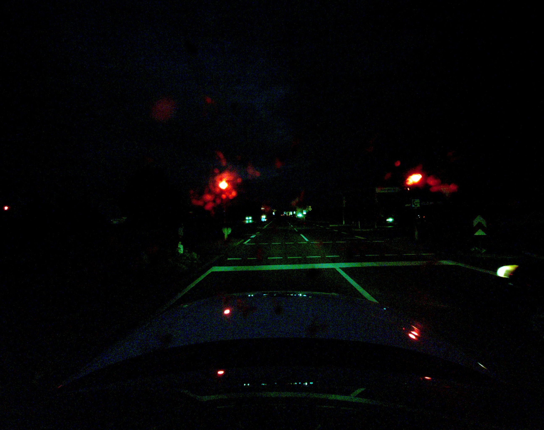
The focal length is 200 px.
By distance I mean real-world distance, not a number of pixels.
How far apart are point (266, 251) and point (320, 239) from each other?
5044 mm

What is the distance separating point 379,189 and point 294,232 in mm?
8843

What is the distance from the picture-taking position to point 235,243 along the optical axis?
427 inches

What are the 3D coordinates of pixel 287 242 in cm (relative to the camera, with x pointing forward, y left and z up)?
(1116, -65, -156)

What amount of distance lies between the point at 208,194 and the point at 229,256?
1233 inches

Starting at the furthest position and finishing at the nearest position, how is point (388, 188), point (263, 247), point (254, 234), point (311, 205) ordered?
point (311, 205), point (388, 188), point (254, 234), point (263, 247)

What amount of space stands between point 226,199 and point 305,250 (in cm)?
568

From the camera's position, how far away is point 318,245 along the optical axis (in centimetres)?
1001

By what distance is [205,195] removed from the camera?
36.8 meters

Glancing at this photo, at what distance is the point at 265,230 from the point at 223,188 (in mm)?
10269

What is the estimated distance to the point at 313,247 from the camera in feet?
31.0

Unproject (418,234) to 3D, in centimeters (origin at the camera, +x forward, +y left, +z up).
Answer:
(1372, -960, -138)

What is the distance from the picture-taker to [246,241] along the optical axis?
12031 millimetres

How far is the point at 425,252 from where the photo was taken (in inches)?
308

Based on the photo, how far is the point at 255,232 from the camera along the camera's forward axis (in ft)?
59.7

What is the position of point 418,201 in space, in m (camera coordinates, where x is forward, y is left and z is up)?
(11.17, -7.85, 0.69)

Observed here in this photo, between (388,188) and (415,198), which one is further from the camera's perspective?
(388,188)

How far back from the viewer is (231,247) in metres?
9.78

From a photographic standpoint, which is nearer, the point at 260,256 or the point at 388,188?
the point at 260,256

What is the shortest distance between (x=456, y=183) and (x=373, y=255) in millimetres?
8201

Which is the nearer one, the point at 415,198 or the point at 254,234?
the point at 415,198

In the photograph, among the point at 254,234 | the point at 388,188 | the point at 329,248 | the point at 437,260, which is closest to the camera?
the point at 437,260

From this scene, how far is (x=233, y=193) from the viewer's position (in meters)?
12.0
